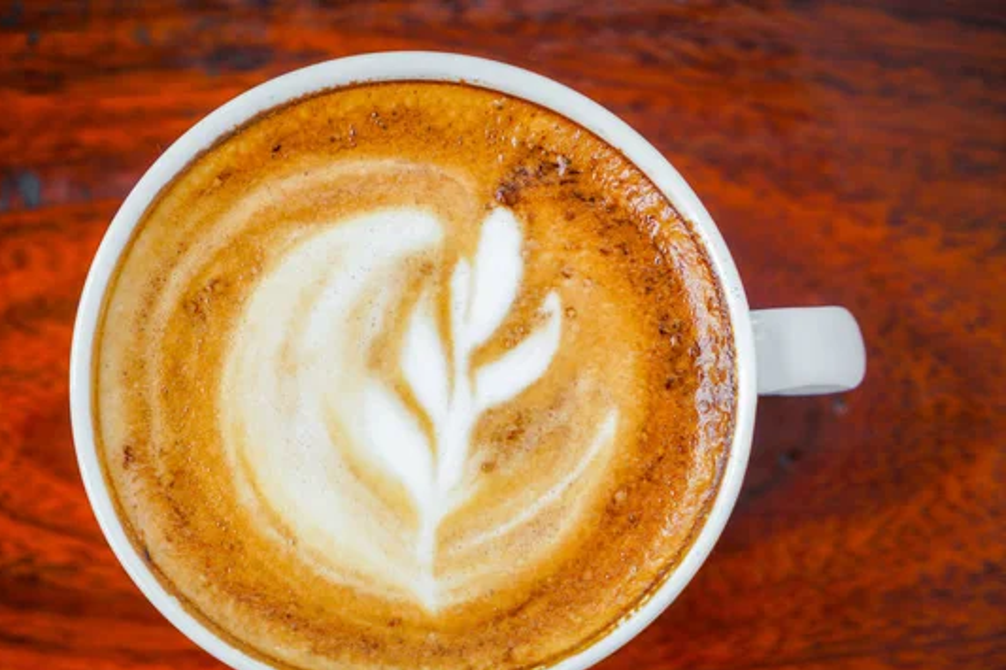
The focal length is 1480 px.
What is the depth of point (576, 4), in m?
0.252
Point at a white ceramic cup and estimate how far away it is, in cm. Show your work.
Position in the image: (755, 353)
Opposite edges: (70, 365), (863, 342)
Apparent span = √((863 - 70)² + (365 - 342)²) = 793 px
True span ≈ 11.6 cm
Depth = focal length × true span / apparent span = 1480 × 11.6 / 793 = 21.6 cm
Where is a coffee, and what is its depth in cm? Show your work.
Position in the image: (412, 389)
Opposite edges: (95, 389), (729, 389)
Apparent span = 729 - 95 = 634 px
True span ≈ 9.5 cm
Depth = focal length × true span / apparent span = 1480 × 9.5 / 634 = 22.2 cm
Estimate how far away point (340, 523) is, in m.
0.219
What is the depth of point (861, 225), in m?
0.255
